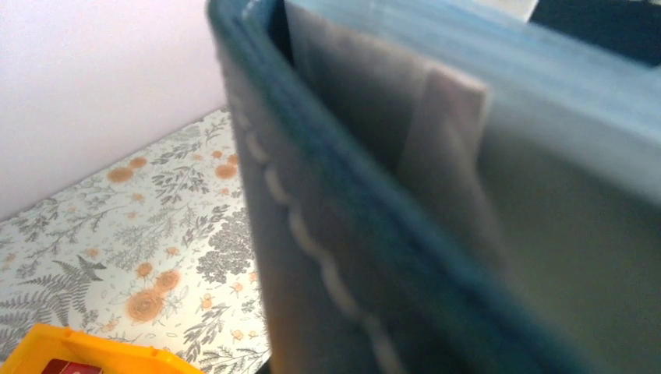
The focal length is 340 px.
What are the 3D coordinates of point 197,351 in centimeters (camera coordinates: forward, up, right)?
(41.7, -20.7, -16.7)

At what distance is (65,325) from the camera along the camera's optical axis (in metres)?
0.411

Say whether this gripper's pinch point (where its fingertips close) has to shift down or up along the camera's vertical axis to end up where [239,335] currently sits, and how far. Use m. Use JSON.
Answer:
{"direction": "down", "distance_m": 0.162}

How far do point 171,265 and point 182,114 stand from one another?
0.350 m

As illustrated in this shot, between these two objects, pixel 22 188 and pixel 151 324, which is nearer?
pixel 151 324

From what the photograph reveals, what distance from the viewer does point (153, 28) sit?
55.7 centimetres

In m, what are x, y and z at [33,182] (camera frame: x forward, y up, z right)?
(0.508, 0.005, -0.454)

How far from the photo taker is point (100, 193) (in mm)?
558

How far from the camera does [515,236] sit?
10.6 cm

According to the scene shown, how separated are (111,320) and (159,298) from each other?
0.189ft

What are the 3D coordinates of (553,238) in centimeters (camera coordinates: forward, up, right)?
(10.7, -1.7, 7.1)

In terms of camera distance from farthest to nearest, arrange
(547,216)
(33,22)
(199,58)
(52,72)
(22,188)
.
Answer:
(199,58) > (22,188) > (52,72) > (33,22) > (547,216)

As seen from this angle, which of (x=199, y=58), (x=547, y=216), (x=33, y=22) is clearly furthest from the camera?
(x=199, y=58)

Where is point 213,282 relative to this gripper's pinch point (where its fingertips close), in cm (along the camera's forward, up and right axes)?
(39.1, -10.5, -17.3)

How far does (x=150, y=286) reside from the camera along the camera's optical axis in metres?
0.464

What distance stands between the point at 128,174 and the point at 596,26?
66.7 centimetres

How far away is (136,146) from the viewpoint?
64.3cm

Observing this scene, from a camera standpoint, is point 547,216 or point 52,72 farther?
point 52,72

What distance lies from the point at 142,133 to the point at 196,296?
1.156ft

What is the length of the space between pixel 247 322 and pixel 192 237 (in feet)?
0.552

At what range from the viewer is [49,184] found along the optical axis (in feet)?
1.742

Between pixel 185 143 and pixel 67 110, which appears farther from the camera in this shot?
pixel 185 143

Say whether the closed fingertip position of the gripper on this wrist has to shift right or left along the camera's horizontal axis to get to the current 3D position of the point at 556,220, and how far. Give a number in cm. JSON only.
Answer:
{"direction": "right", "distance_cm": 7.0}

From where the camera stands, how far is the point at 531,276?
10.7 centimetres

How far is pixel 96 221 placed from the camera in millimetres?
519

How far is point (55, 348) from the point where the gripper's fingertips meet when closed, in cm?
40.6

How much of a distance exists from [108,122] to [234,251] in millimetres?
311
